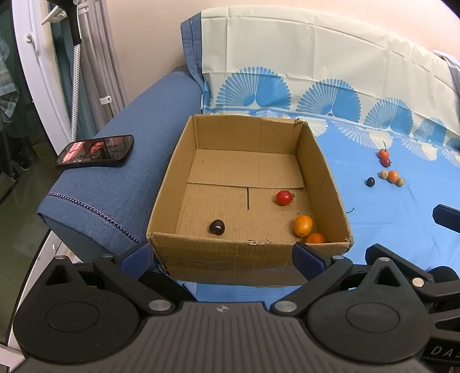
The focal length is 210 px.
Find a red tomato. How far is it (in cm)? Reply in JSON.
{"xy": [284, 197], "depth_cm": 40.6}
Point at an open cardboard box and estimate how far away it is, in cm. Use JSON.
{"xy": [172, 184], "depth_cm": 36.4}
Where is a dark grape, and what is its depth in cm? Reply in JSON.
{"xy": [217, 227], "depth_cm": 36.2}
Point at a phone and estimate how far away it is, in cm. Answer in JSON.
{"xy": [96, 151], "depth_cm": 32.6}
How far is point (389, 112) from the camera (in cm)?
62.9
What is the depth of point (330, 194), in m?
0.325
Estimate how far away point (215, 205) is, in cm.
42.4
